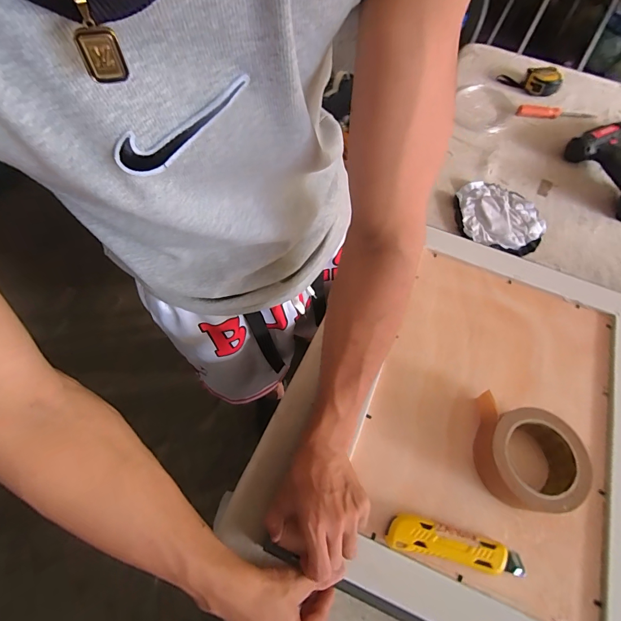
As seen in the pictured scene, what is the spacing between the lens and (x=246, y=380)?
2.155ft

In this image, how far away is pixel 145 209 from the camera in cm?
22.6

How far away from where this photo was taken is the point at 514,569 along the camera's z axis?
1.251 feet

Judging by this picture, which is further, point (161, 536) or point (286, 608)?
point (286, 608)

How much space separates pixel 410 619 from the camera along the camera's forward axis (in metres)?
0.361

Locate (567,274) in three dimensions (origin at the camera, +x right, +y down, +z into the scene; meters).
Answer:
(0.420, -0.059, 0.578)

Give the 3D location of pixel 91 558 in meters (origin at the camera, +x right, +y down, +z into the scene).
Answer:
(-0.597, 0.676, 0.964)

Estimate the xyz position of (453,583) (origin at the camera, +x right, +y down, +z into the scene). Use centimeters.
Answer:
(15.2, 29.0, 37.5)

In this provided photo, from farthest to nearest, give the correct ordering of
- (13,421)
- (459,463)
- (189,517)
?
(459,463)
(189,517)
(13,421)

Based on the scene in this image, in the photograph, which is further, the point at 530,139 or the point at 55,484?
the point at 530,139

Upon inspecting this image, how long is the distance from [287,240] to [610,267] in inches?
23.28

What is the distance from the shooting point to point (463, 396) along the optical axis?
1.523 feet

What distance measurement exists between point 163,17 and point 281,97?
0.069 metres

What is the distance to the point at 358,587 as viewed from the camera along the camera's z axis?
1.216ft

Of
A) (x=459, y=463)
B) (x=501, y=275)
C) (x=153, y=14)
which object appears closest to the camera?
(x=153, y=14)

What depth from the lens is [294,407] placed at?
46.5 centimetres

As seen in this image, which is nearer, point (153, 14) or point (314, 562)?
point (153, 14)

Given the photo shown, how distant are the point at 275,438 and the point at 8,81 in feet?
1.349

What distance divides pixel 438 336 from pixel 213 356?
32.9 centimetres

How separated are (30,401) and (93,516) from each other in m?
0.092

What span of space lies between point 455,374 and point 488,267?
20.0 cm

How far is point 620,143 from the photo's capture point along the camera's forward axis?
69.5 cm

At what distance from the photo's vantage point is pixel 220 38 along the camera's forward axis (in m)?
0.160
